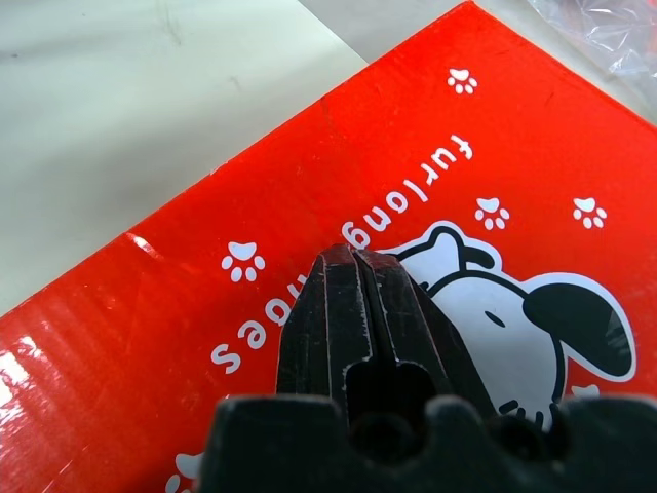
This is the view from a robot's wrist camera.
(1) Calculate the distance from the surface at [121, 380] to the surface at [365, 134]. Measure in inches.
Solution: 3.8 inches
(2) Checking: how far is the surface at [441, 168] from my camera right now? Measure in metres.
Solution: 0.125 metres
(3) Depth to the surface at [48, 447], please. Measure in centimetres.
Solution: 8.7 centimetres
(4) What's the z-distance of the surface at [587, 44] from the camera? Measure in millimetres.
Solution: 245 millimetres
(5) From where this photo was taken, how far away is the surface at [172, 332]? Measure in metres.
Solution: 0.099 metres
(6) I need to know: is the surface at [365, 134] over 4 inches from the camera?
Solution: yes
